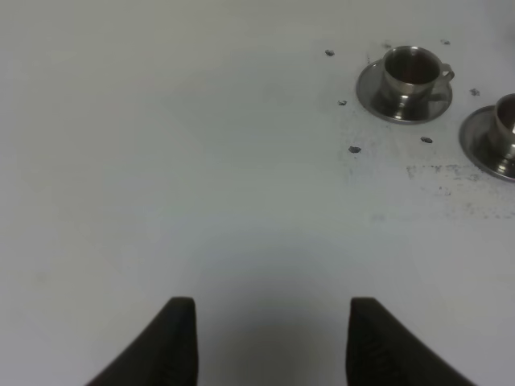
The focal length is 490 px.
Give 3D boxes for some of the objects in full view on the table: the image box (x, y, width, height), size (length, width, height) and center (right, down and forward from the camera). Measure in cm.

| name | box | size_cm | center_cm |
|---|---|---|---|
| metal saucer | [356, 60, 96, 65] | [9.4, 6.1, 1.8] | [14.7, -9.7, 49.9] |

